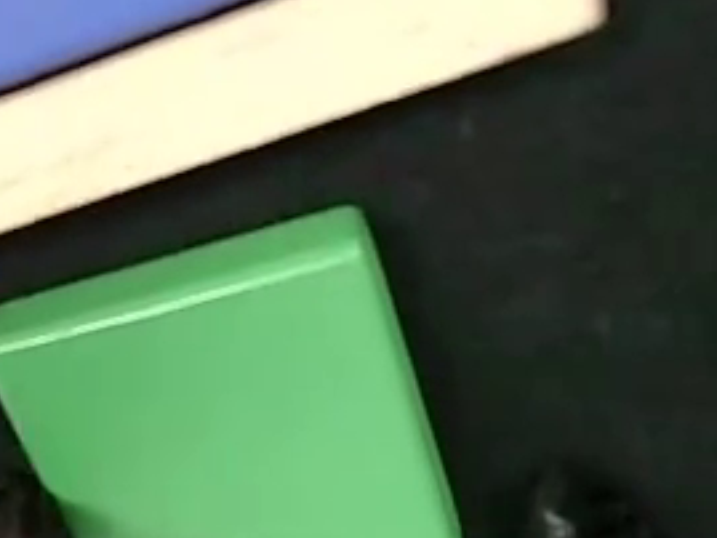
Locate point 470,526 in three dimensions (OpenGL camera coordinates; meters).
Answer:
(0.011, -0.027, -0.128)

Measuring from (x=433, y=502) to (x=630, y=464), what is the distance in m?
0.021

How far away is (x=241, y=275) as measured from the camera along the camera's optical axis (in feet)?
0.346

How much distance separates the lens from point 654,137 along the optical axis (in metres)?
0.110

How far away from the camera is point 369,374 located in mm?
109

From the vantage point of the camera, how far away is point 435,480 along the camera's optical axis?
0.116 metres

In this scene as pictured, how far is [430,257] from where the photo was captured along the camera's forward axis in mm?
114

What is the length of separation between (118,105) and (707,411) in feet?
0.208

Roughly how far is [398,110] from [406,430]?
0.029m

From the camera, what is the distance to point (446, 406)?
12.1 cm

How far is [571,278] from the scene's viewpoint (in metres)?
0.115

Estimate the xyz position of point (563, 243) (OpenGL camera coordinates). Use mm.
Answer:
(18, 2, -114)

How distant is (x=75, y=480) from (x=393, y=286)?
0.036 metres

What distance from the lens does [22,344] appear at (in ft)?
0.352

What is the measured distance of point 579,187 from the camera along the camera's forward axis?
4.39 inches

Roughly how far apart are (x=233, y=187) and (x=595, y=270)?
0.033m

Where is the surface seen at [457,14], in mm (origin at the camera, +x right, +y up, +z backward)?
(7, 20, -98)

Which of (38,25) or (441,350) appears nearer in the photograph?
(38,25)

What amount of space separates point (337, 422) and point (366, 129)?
0.087 ft

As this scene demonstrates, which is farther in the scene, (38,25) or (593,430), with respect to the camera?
(593,430)
